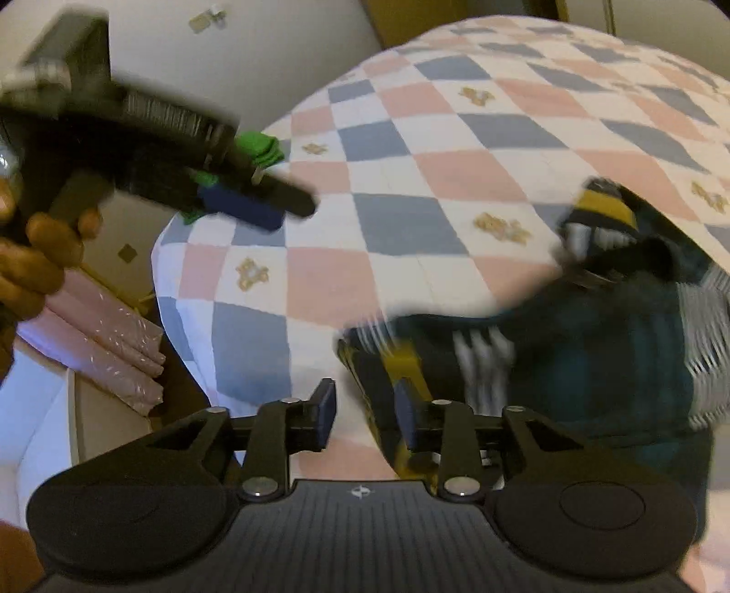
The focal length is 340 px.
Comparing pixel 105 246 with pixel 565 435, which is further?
pixel 105 246

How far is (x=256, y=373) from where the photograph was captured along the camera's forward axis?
415 mm

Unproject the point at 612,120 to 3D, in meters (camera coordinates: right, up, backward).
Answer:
(0.474, 0.361, -0.442)

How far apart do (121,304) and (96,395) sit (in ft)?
1.48

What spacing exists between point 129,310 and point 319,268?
50.96 inches

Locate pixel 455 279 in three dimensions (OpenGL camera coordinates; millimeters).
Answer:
(113, 37, -405)

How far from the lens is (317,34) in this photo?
1.42 meters

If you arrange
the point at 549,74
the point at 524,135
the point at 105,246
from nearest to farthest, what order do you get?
the point at 524,135 < the point at 549,74 < the point at 105,246

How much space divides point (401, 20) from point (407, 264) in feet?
6.62

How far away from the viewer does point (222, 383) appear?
1.396 ft

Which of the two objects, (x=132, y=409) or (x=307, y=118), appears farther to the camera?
(x=132, y=409)

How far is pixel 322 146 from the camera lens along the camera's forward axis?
705 millimetres

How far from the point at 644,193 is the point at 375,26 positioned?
1.91 metres

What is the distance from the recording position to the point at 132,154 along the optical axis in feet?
0.37

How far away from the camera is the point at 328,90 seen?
87.0 centimetres

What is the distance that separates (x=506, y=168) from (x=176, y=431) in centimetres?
55.2

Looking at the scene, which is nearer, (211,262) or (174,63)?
(211,262)

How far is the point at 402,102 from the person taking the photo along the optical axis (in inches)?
25.88

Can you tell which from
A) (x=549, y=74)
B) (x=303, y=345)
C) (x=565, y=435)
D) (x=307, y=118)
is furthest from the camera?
(x=307, y=118)

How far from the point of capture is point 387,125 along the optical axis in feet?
2.13

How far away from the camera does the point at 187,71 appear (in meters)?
1.17

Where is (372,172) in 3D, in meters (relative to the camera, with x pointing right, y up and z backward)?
(0.017, 0.251, -0.586)

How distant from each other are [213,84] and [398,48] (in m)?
0.94
